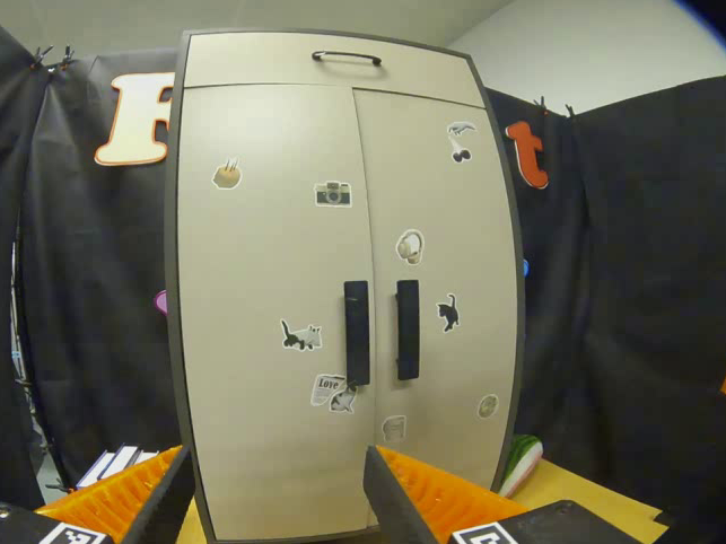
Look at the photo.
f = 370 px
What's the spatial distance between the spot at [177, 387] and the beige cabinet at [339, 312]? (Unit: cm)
23.1 centimetres.
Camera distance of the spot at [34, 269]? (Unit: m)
0.536 metres.
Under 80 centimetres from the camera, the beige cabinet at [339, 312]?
Yes.
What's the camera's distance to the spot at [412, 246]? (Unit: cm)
48.4 centimetres.
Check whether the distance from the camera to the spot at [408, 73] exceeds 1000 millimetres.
No.
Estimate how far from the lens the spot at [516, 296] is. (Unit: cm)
52.8 centimetres.
